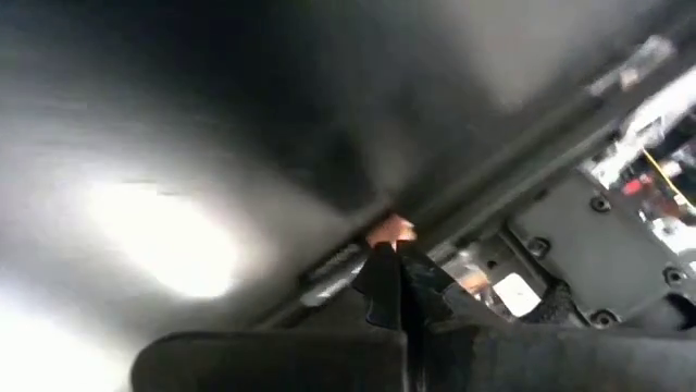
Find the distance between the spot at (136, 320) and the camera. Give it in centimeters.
Around 9 centimeters.
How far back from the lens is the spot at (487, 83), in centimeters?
Around 9 centimeters.
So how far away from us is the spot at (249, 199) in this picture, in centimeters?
Around 7 centimeters.
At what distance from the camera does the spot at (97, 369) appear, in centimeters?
Around 10 centimeters.
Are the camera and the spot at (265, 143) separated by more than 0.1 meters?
No.
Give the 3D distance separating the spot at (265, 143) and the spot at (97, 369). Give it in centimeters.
Around 9 centimeters.
